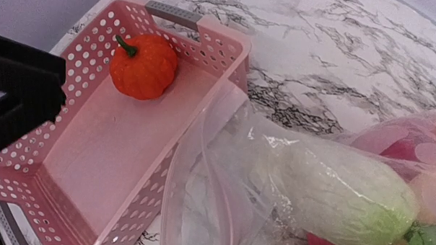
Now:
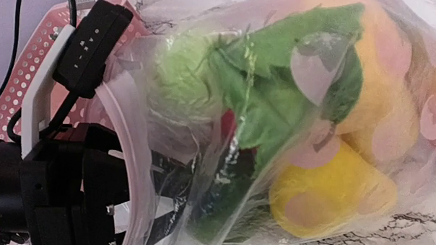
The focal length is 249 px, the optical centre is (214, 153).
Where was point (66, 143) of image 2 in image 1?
moved
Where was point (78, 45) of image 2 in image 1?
moved
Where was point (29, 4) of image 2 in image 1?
out of view
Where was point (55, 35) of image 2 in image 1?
[115, 31]
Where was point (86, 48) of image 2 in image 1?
moved
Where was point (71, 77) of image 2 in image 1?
moved
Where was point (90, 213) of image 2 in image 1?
out of view
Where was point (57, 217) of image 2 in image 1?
out of view
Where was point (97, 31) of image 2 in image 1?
moved
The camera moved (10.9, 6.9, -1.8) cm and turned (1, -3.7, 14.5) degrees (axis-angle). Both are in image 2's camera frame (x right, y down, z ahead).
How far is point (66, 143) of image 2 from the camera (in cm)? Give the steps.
Same point in image 1: it moved, so can't triangulate
Depth ≈ 11.4 cm
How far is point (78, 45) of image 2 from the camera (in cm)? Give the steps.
Same point in image 1: it moved, so can't triangulate
Depth ≈ 10.3 cm
